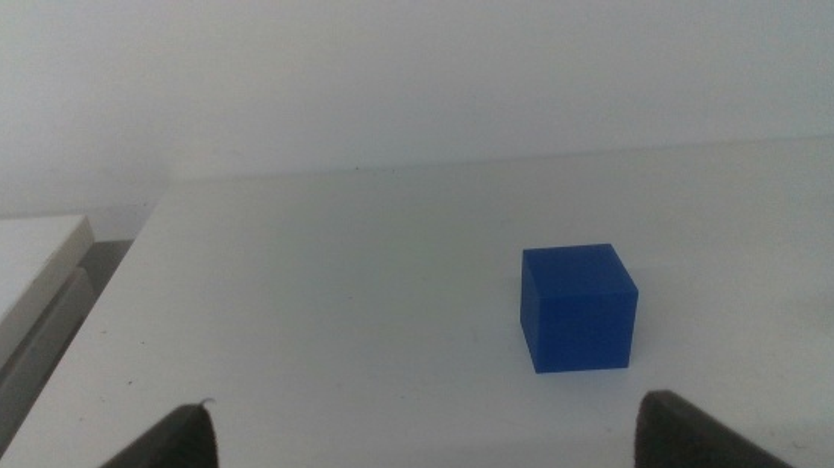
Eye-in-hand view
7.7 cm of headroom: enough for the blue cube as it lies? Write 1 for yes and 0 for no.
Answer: 1
